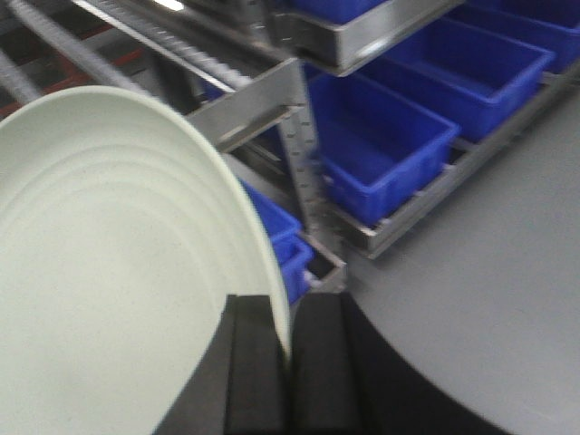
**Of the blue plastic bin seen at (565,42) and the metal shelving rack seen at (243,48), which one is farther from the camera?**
blue plastic bin

